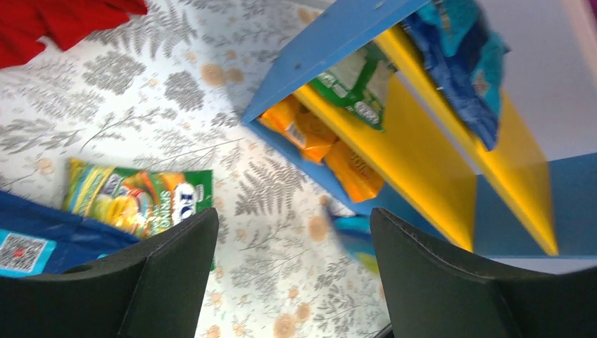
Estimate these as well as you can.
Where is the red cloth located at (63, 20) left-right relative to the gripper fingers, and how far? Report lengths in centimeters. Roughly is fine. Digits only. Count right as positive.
-26

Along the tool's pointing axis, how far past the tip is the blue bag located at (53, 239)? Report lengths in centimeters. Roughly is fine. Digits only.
5

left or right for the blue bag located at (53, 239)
left

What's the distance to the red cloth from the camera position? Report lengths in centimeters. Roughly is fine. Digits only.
33

